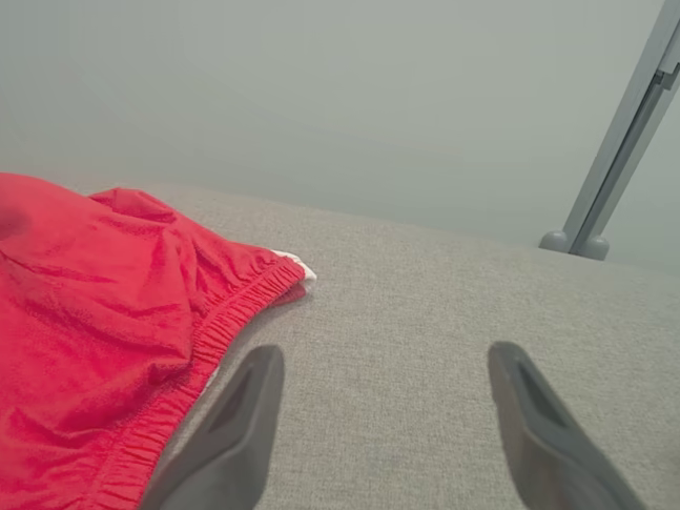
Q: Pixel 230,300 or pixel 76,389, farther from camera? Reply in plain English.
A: Pixel 230,300 lies farther out.
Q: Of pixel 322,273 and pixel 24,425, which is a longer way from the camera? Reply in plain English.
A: The farther one is pixel 322,273.
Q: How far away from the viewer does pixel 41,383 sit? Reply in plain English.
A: Close to 21.8 cm.
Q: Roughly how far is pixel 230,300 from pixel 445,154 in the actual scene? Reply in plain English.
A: It comes to 53.5 cm.
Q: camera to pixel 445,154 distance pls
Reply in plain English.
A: About 73.9 cm.
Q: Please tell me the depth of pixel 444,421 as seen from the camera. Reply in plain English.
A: That's 24.4 cm.
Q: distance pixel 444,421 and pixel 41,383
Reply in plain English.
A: I get 17.4 cm.
